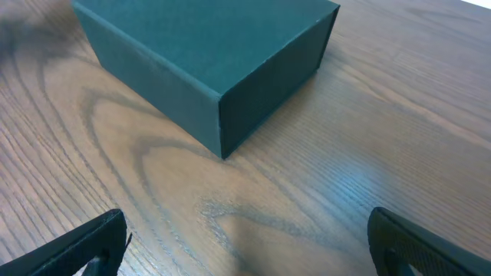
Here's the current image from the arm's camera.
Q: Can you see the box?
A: Yes
